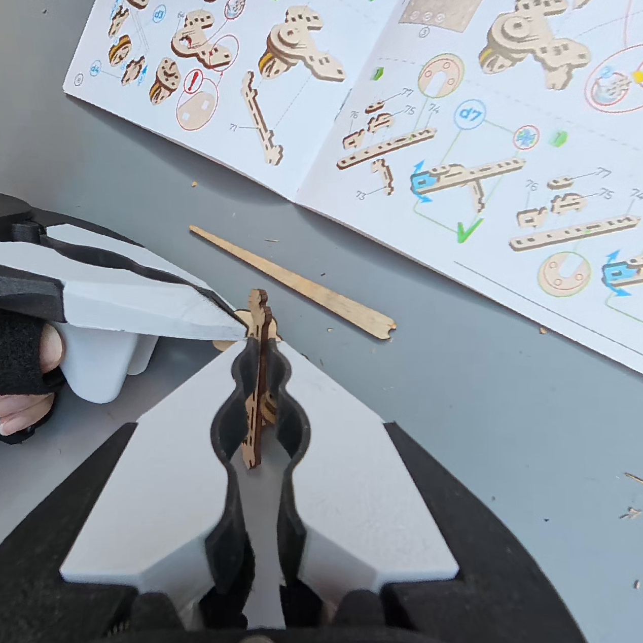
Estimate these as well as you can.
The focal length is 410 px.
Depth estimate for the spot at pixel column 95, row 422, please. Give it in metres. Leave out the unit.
0.197

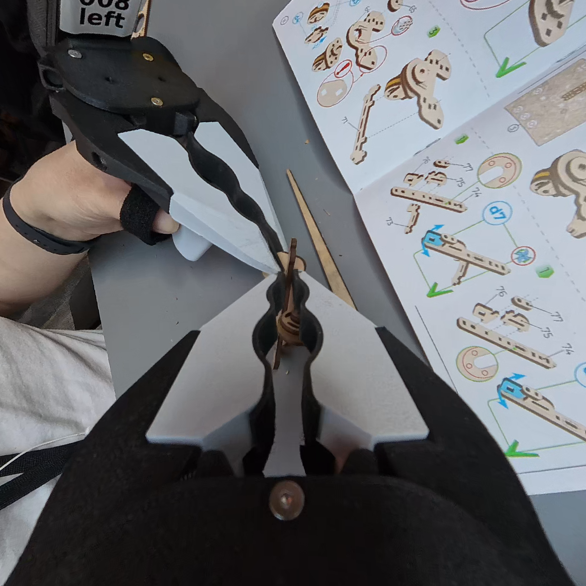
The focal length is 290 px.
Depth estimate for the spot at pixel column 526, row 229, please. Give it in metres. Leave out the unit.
0.118

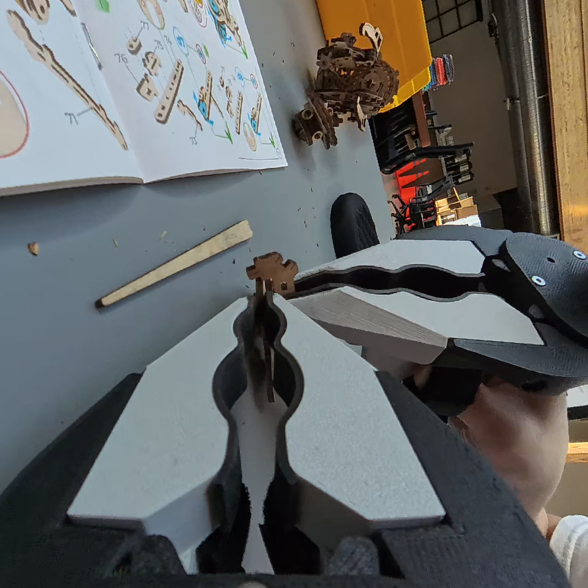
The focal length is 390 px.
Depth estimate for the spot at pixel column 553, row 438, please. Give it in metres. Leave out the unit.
0.202

